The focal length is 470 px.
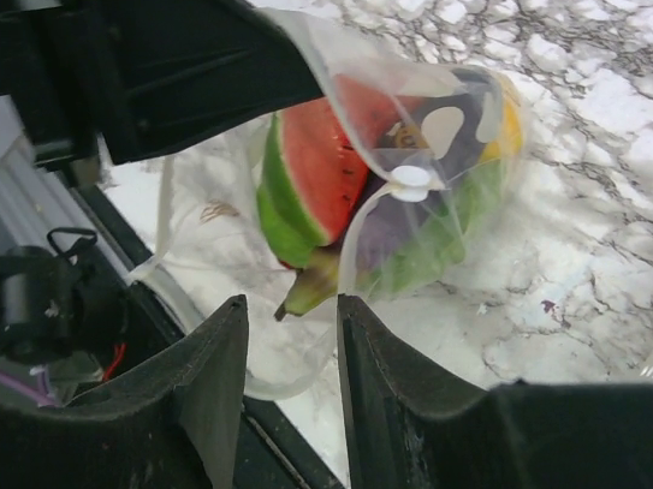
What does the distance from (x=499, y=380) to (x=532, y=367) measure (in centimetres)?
2.5

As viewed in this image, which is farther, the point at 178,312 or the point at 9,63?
the point at 178,312

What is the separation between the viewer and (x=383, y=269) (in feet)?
0.761

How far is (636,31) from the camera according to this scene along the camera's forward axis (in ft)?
1.198

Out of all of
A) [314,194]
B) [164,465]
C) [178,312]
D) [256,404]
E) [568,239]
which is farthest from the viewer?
[178,312]

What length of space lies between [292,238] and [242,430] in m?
0.239

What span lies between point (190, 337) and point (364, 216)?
112mm

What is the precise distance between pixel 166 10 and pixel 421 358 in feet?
0.411

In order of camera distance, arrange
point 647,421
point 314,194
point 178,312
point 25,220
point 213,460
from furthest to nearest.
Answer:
1. point 25,220
2. point 178,312
3. point 314,194
4. point 213,460
5. point 647,421

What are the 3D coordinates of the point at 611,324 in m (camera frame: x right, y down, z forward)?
(0.199, 0.056, 0.332)

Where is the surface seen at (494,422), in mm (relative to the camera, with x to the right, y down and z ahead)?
(12, 13, 33)

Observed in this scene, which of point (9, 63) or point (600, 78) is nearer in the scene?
point (9, 63)

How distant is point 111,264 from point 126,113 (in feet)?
1.295

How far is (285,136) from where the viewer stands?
0.763 ft

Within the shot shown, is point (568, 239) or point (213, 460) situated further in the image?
point (568, 239)

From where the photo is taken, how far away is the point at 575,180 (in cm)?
35.8

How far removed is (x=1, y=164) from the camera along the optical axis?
58.9 cm

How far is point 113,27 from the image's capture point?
0.447ft

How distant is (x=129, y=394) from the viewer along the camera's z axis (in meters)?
0.073

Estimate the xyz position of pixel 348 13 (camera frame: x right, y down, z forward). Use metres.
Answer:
(0.021, -0.224, 0.456)

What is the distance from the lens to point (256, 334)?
421mm

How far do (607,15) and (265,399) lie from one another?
0.419 metres

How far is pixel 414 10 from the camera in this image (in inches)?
17.06
